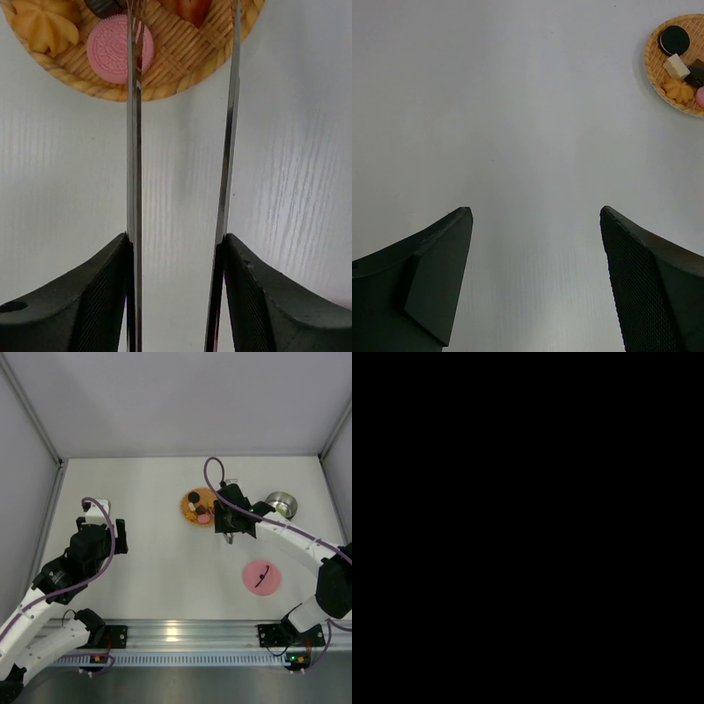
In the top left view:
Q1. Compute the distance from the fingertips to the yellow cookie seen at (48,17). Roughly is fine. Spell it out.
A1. One hundred sixty-four millimetres.

